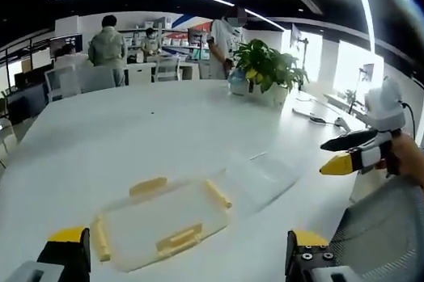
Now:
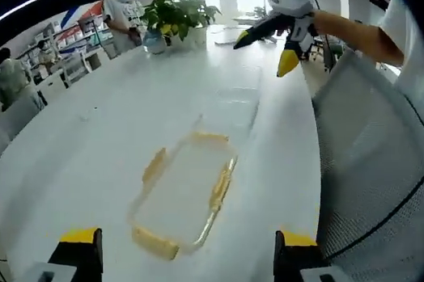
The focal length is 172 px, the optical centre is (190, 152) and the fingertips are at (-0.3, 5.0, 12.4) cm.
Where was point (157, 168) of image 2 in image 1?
[151, 190]
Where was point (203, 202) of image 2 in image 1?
[153, 241]
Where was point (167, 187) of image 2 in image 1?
[145, 209]
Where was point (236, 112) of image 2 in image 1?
[257, 185]
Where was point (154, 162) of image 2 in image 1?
[151, 184]
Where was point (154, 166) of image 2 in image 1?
[148, 187]
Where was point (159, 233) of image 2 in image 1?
[110, 238]
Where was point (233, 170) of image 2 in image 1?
[210, 235]
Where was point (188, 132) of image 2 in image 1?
[202, 177]
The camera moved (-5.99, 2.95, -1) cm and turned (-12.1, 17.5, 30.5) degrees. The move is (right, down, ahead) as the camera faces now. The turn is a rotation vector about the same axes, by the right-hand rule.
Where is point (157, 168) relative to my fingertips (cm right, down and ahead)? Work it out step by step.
Same point in image 1: (151, 190)
Lens distortion: small
Without the rotation = (151, 190) rotated by (12.1, -17.5, -30.5) degrees = (113, 186)
Disparity in x = 113 - 157 = -44 px
Pixels from centre = 113 - 190 = -77 px
Depth = (focal length × move right - pixels from centre × move ahead) / disparity = (172 × (-5.99) - (-77) × (-1)) / (-44) = (-1030.28 - 77) / (-44) = -1107.28 / (-44) = 25.2 cm
Right of the camera ≈ -5.0 cm
Down from the camera ≈ 2.5 cm
From the fingertips = (right, down, depth) - fingertips = (-5.0, 2.5, 25.2) - (-0.3, 5.0, 12.4) = (-4.7, -2.5, 12.8) cm
Would the fingertips close on that exact spot? no
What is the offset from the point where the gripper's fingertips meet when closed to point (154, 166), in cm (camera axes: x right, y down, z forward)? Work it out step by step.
Same point in image 1: (148, 187)
Lens distortion: small
Without the rotation = (148, 187) rotated by (12.1, -17.5, -30.5) degrees = (108, 185)
Disparity in x = 108 - 154 = -46 px
Pixels from centre = 108 - 190 = -82 px
Depth = (focal length × move right - pixels from centre × move ahead) / disparity = (172 × (-5.99) - (-82) × (-1)) / (-46) = (-1030.28 - 82) / (-46) = -1112.28 / (-46) = 24.2 cm
Right of the camera ≈ -5.2 cm
Down from the camera ≈ 2.1 cm
From the fingertips = (right, down, depth) - fingertips = (-5.2, 2.1, 24.2) - (-0.3, 5.0, 12.4) = (-4.9, -2.9, 11.8) cm
Would the fingertips close on that exact spot? no
